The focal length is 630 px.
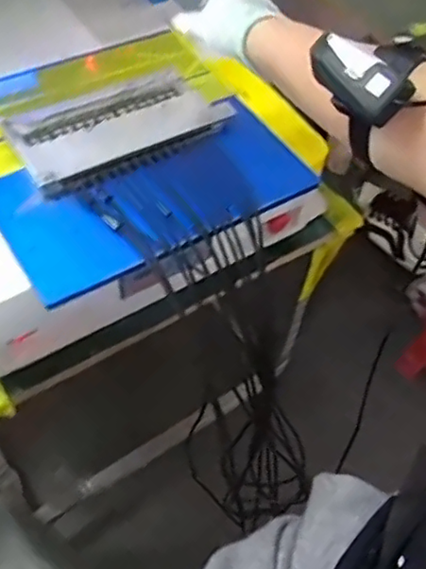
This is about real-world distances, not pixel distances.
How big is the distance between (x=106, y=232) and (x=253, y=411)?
0.881 feet

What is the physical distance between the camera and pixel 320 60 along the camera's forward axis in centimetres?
40.8

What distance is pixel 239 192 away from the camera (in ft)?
2.019

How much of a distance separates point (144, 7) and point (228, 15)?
0.386 meters

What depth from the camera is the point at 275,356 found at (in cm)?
105.1

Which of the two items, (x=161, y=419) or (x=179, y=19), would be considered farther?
(x=161, y=419)

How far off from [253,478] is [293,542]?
42.6 cm

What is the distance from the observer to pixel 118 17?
34.70 inches

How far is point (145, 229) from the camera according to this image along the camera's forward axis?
0.567 metres

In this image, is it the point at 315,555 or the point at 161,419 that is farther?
the point at 161,419

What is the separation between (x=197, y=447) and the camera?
91.9 cm

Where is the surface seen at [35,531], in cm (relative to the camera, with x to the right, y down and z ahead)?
(-28.8, 40.0, 102.5)

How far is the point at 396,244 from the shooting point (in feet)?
3.707

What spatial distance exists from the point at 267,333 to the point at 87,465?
1.371ft

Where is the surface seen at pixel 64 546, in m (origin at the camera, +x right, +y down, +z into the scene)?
(-0.241, 0.427, 1.029)

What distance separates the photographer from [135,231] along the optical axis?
1.863 feet

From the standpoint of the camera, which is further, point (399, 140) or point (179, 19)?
point (179, 19)

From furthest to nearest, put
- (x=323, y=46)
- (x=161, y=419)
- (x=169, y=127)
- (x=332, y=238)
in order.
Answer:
1. (x=161, y=419)
2. (x=332, y=238)
3. (x=169, y=127)
4. (x=323, y=46)

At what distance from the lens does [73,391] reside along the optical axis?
1.075 meters

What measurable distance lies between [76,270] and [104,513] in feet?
1.999

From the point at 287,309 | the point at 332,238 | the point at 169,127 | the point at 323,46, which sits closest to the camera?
the point at 323,46

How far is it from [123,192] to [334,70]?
254mm

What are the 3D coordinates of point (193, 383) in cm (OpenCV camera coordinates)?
(-3.4, 17.0, 108.0)
